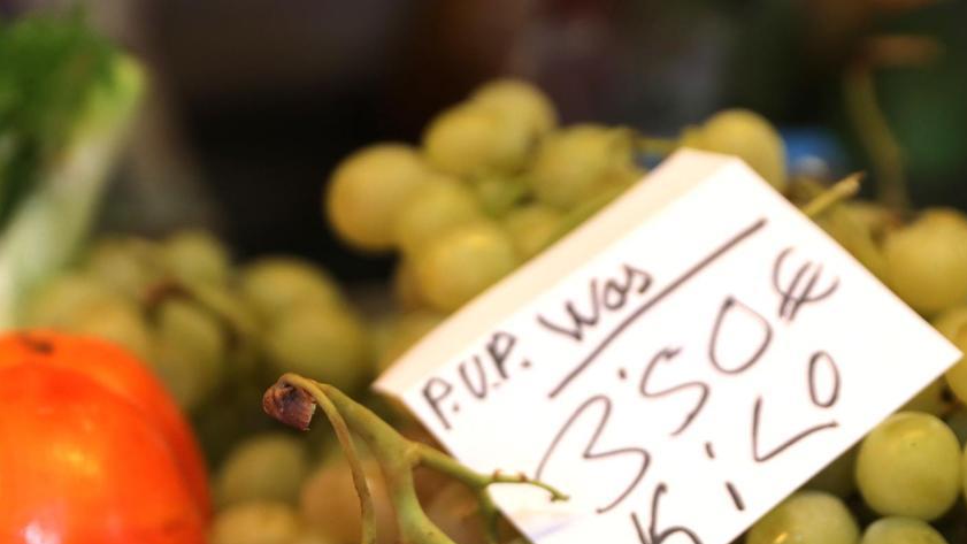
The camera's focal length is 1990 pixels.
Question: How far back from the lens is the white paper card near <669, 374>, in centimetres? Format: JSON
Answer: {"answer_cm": 36.7}

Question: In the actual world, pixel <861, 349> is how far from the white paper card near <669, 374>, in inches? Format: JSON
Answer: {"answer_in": 1.4}

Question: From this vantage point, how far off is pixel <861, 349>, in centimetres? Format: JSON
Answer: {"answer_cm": 36.2}

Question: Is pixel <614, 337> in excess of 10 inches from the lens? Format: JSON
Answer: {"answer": true}

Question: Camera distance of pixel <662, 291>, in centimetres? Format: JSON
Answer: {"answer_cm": 37.6}

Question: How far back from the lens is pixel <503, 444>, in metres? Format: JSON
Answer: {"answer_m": 0.366}

